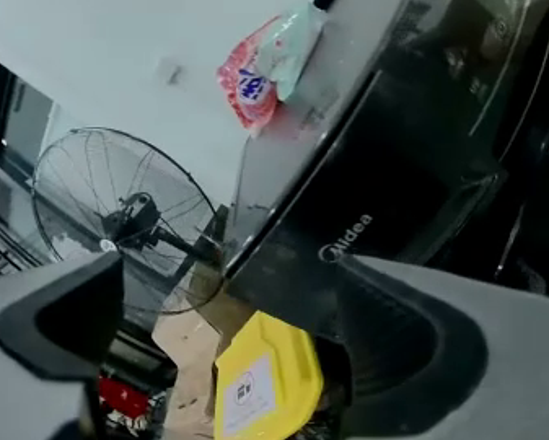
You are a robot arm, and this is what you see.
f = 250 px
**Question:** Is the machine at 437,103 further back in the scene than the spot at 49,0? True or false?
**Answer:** False.

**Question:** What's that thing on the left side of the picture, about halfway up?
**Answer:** It's a fan with a round wire cage.

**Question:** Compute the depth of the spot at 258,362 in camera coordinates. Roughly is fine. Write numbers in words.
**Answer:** Six hundred forty-one millimetres.

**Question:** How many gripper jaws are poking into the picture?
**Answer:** Two

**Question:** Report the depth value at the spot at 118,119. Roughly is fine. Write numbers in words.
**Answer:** Eight hundred forty-one millimetres.

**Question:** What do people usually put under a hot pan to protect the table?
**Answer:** A trivet

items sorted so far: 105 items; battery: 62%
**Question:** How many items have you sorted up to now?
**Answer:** I've sorted 105 items so far.

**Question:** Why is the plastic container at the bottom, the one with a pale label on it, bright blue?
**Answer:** It isn't blue; the container with the pale label is yellow.

